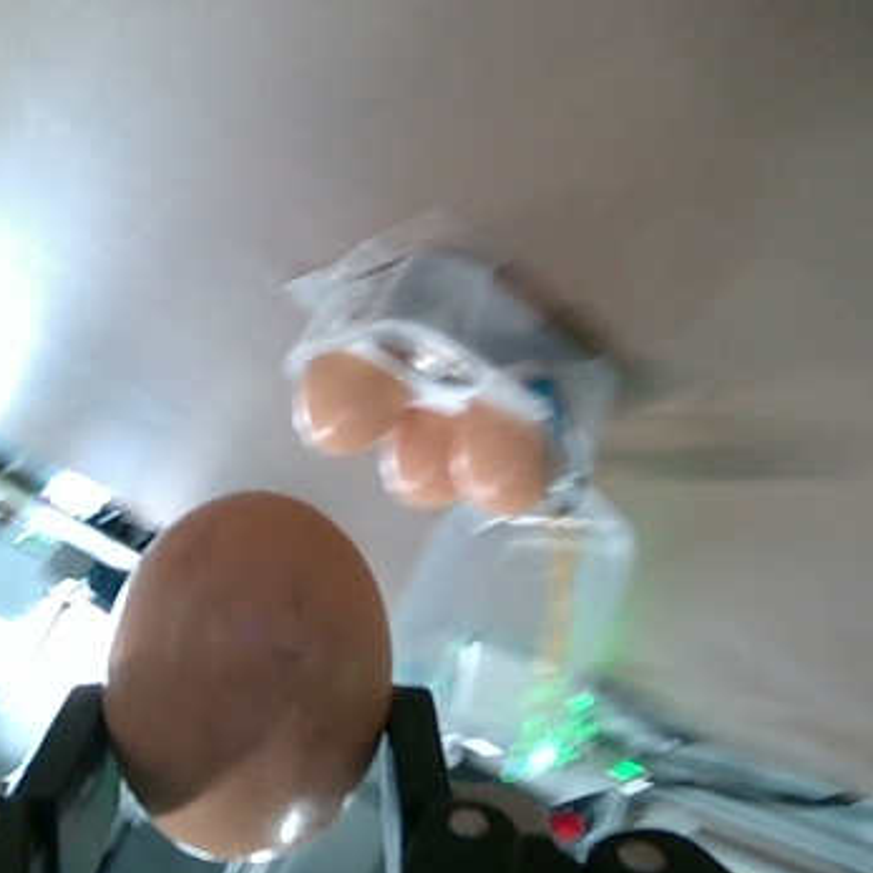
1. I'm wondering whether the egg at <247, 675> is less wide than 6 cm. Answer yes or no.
yes
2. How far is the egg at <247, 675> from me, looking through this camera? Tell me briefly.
From the lens, the egg at <247, 675> is about 5.5 in away.
